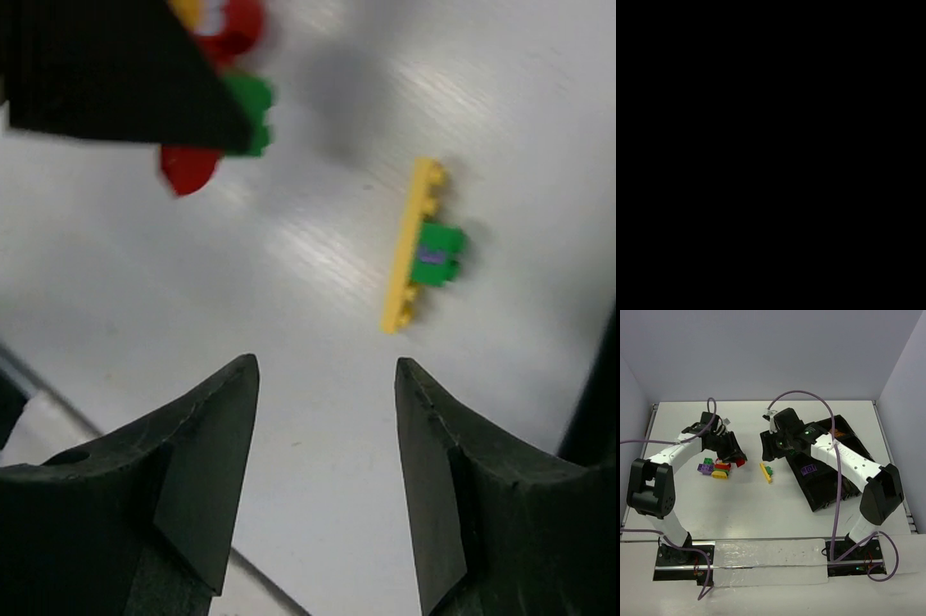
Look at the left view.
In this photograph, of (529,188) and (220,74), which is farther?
(529,188)

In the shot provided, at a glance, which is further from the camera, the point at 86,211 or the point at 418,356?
the point at 86,211

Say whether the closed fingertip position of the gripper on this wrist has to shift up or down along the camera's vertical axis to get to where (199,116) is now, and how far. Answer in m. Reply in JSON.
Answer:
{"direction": "up", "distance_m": 0.088}

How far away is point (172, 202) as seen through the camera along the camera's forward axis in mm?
353

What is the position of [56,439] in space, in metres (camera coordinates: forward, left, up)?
(0.438, 0.212, -0.111)

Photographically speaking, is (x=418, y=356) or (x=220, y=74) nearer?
(x=220, y=74)

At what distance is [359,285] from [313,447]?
0.119m

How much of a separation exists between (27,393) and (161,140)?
13.57 inches

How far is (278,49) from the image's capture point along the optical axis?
11.94 inches

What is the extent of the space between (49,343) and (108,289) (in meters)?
0.082

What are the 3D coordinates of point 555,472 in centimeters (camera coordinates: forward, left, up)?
(6.4, -3.2, -2.2)

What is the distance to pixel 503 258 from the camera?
0.277 meters

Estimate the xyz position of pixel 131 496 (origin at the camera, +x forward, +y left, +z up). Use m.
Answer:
(0.066, 0.023, -0.024)

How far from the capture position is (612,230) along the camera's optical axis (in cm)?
25.3

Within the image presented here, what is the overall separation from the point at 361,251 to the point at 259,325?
88 millimetres

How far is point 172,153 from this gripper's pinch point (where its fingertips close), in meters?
0.113

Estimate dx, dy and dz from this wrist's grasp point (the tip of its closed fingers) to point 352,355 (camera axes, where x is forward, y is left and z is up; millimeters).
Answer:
(174, -24, -12)

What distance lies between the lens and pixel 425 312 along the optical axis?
0.984ft

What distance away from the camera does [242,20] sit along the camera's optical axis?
10.96 inches

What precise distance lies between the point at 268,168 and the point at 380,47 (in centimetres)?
9.7

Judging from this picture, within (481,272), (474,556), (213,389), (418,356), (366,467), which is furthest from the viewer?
(366,467)

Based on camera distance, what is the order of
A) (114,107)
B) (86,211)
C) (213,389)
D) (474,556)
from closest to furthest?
(474,556) < (213,389) < (114,107) < (86,211)

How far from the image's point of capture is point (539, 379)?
281 millimetres

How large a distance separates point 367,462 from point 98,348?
0.748 ft

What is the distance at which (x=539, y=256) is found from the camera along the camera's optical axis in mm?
269

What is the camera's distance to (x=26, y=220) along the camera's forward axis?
0.409m

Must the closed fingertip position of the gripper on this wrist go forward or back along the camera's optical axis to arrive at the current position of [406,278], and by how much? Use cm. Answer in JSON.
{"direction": "forward", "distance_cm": 12.4}
